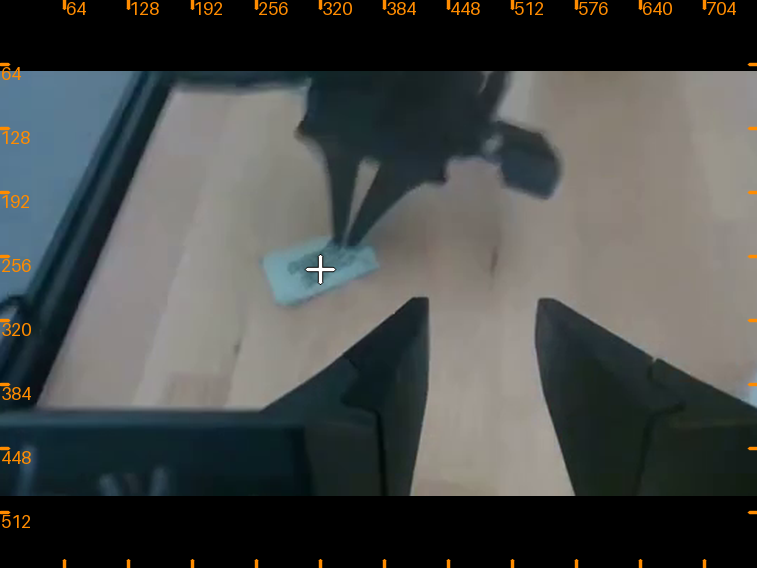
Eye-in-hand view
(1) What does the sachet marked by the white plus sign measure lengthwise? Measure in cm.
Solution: 6.3
